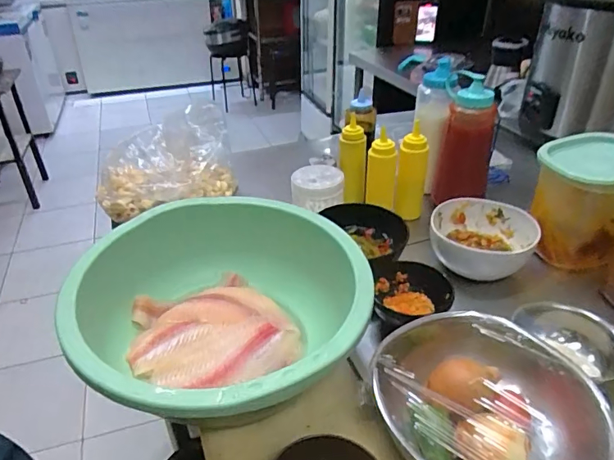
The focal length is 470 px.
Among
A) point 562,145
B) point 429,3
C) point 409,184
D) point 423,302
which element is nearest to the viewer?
point 423,302

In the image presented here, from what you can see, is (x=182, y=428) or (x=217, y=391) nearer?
(x=217, y=391)

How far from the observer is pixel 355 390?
0.555 m

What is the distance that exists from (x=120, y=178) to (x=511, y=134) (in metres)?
0.934

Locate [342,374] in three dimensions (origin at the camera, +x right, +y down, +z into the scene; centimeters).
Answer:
(4.2, 17.3, 57.1)

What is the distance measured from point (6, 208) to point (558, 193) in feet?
8.782

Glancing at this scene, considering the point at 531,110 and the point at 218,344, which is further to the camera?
the point at 531,110

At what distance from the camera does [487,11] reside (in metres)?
1.805

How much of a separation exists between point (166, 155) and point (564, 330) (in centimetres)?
65.3

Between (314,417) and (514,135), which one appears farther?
(514,135)

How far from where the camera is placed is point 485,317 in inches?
22.54

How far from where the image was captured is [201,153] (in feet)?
2.550

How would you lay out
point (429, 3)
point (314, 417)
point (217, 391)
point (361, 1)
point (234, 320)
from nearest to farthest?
point (217, 391) → point (314, 417) → point (234, 320) → point (429, 3) → point (361, 1)

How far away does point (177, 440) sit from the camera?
881mm

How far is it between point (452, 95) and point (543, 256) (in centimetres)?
30.9

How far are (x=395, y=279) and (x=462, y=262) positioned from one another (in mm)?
110

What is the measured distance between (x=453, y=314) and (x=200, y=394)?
1.053 feet

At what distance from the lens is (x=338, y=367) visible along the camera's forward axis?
0.574 m

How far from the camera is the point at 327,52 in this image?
2.786 metres

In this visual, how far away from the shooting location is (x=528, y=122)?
1.135 meters

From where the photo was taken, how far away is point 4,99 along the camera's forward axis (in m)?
2.241

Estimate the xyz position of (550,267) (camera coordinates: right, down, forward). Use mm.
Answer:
(370, 57, 746)

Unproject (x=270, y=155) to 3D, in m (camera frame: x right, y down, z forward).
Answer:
(-0.086, -0.171, 1.089)
